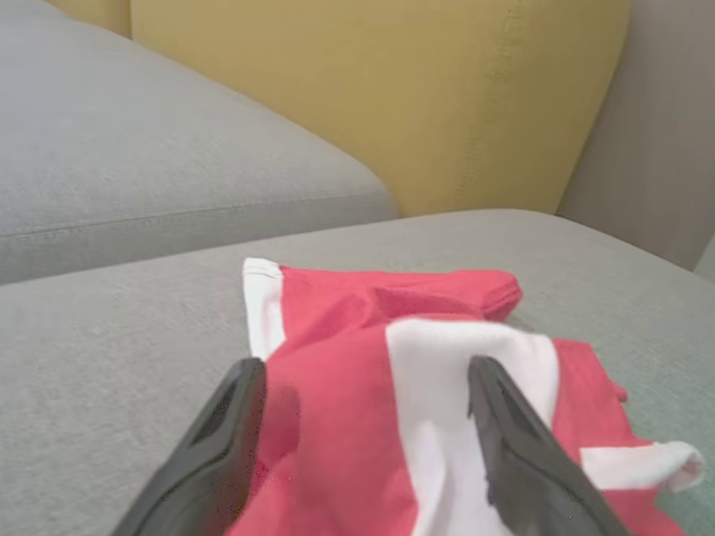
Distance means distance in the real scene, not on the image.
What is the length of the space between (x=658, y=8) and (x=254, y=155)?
631 mm

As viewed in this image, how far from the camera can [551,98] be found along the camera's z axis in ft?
2.314

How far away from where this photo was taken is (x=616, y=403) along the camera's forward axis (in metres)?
0.221

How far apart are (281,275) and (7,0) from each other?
1500 mm

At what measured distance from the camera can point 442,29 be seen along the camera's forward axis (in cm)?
67.0

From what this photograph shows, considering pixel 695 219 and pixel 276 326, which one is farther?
pixel 695 219

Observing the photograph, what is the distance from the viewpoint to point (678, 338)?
342 millimetres

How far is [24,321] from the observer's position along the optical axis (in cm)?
23.9

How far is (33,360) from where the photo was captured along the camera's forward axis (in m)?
0.211

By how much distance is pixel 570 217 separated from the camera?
2.977 feet

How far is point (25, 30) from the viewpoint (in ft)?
3.117

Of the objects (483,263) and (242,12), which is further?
(242,12)

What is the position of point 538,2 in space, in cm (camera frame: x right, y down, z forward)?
(20.9, -30.5, 62.2)

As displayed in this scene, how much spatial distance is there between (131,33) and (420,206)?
108.8cm

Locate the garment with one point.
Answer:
[321, 476]

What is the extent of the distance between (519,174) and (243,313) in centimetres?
57.6

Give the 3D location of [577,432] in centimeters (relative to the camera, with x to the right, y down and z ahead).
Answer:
(8.7, 6.5, 19.5)

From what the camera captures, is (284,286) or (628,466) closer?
(628,466)
